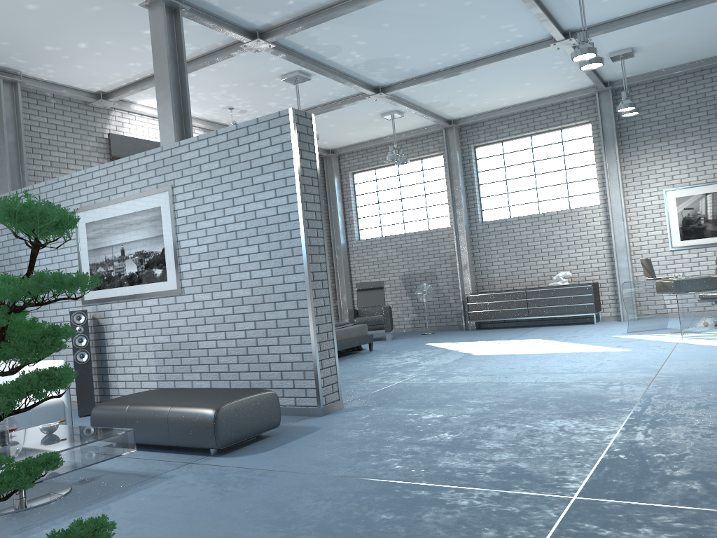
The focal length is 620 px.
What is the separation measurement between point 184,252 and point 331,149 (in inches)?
316

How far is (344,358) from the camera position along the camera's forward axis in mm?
8999

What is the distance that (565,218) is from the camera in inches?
434

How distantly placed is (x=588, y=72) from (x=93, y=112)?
23.8ft

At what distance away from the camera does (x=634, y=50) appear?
8.95m

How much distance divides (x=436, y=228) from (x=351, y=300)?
94.5 inches

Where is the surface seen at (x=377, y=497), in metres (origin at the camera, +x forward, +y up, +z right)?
(2.93, -1.08, 0.09)

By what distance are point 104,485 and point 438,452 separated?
6.38 feet

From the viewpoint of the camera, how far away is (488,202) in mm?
11972

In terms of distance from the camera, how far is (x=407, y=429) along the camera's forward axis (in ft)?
13.9

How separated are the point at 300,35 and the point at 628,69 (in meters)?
5.54

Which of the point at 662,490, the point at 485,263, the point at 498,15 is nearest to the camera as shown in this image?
the point at 662,490

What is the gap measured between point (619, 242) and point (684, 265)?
1.05m

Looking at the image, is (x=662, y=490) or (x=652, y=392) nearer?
(x=662, y=490)

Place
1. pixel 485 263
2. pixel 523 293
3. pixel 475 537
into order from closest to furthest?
1. pixel 475 537
2. pixel 523 293
3. pixel 485 263

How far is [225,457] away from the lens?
3970 mm

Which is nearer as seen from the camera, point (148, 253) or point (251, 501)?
point (251, 501)

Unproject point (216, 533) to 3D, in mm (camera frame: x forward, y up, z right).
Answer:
(2675, -1139, -614)

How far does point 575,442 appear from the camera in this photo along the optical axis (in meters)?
3.52

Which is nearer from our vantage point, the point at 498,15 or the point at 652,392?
the point at 652,392

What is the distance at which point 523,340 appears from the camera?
29.7 ft

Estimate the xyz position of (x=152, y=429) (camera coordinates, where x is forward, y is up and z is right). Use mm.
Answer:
(4227, -1094, -1404)

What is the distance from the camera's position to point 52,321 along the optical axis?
683 cm
